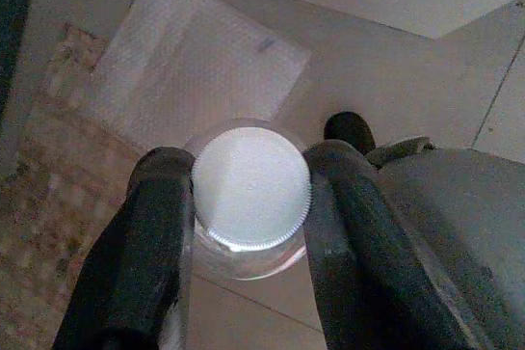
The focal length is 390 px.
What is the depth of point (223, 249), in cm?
8.8
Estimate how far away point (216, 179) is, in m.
0.088
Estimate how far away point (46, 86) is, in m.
0.699
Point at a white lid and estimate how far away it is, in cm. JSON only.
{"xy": [251, 178], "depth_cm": 8.8}
